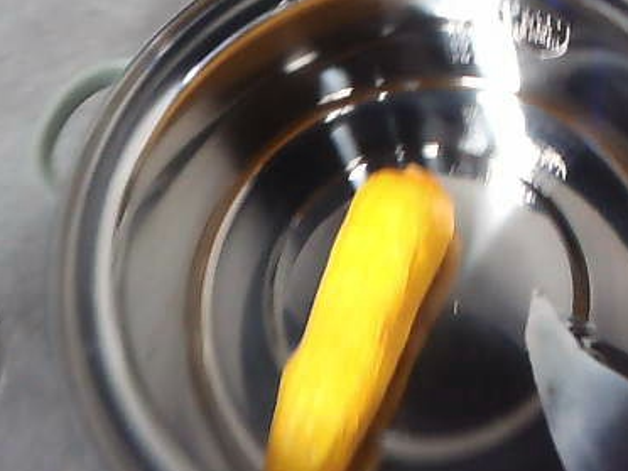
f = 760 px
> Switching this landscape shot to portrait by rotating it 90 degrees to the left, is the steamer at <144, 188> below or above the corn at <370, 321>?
below
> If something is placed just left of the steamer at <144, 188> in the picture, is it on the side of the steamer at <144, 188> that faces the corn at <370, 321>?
no
